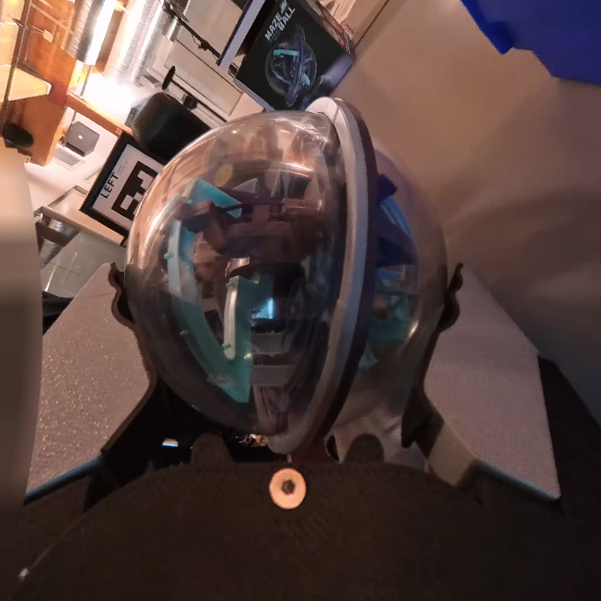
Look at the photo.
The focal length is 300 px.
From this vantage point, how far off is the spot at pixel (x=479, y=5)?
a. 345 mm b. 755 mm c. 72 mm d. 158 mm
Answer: d.
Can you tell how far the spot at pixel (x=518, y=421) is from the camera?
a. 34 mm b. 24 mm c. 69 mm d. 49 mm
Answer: c.
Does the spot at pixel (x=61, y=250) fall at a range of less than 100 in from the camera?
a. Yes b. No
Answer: b.
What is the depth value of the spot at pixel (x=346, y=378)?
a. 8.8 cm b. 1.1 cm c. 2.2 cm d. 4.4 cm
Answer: a.
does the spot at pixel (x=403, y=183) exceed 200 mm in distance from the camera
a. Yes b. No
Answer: b.
